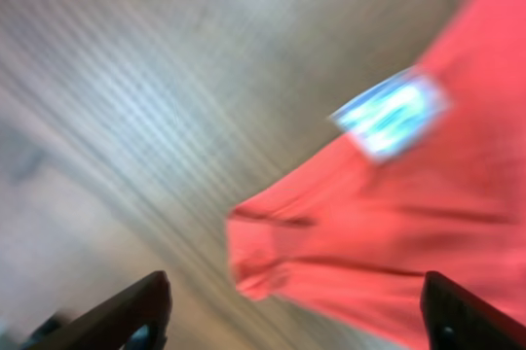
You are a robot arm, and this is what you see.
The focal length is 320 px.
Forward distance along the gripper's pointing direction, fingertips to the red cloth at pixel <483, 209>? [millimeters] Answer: 61 mm
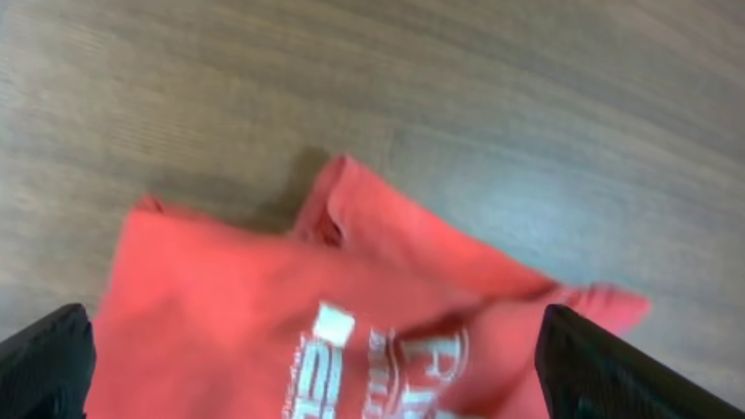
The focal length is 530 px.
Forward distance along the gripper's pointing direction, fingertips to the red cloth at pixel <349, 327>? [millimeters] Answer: 95 mm
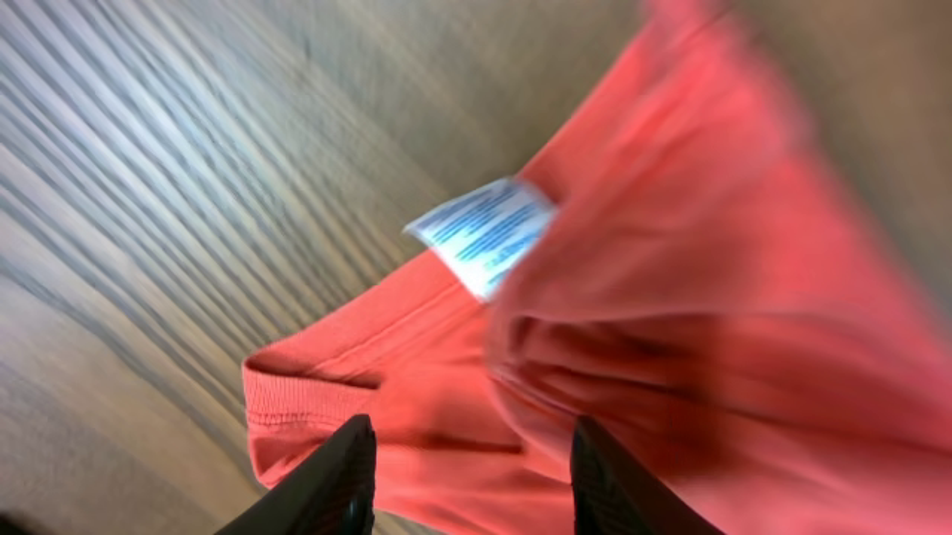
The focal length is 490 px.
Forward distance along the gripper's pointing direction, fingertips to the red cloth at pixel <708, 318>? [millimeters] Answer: 52 mm
